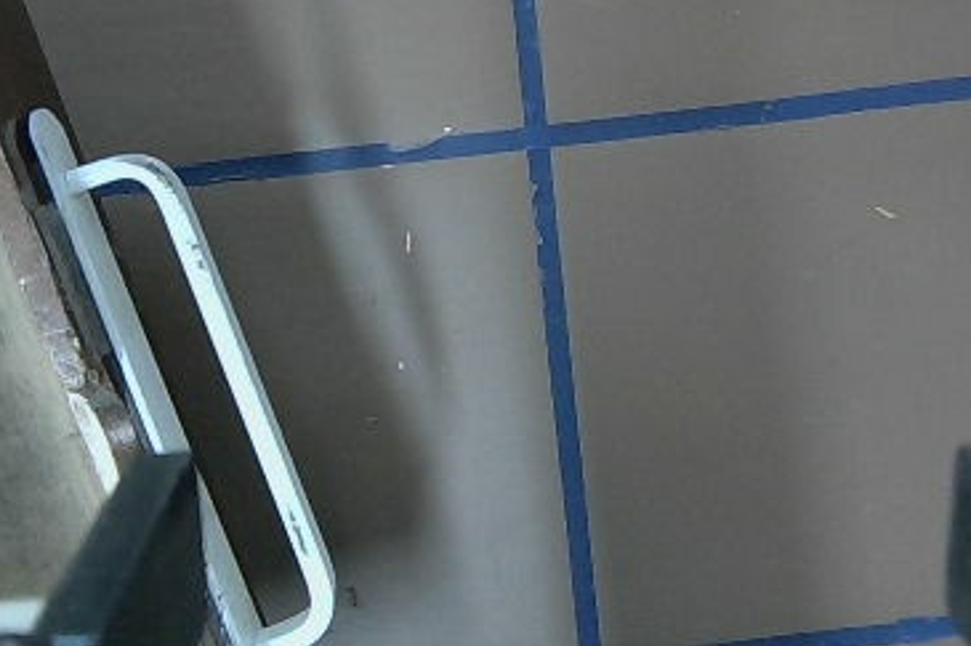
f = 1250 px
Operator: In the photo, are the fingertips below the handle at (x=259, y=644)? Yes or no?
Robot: No.
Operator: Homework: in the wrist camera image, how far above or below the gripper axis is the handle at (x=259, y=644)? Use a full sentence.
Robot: The gripper's vertical error to the handle at (x=259, y=644), expressed in its own frame, is 0.157 m down.
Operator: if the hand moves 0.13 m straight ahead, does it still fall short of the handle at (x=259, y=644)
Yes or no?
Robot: yes
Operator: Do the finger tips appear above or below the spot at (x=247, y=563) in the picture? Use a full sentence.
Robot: The finger tips appear above the spot at (x=247, y=563) in the picture.
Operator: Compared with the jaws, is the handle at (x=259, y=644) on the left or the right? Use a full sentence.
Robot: To bring the tool in line with the handle at (x=259, y=644), nudge it left.
